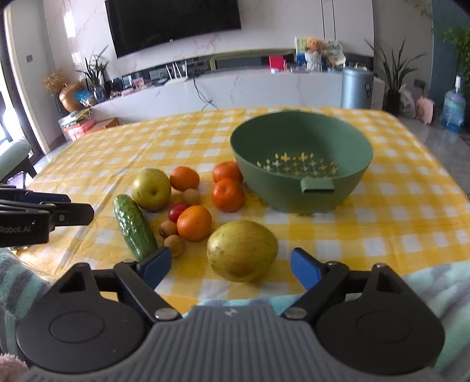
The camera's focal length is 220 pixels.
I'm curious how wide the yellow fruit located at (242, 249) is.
6.4 cm
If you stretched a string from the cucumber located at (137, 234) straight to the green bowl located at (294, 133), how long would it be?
29.0 cm
